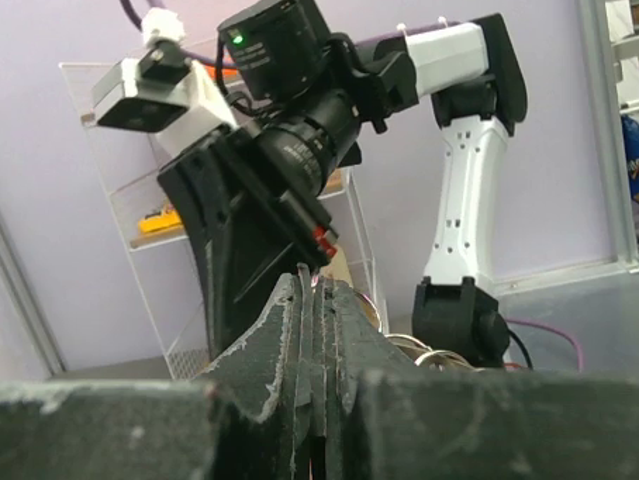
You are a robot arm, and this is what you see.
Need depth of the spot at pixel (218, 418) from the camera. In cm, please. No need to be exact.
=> roughly 3 cm
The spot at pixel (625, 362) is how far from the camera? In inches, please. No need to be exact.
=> roughly 24 in
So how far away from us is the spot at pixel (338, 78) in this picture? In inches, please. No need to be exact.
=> roughly 15 in
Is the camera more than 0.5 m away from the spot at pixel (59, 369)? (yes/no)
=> yes
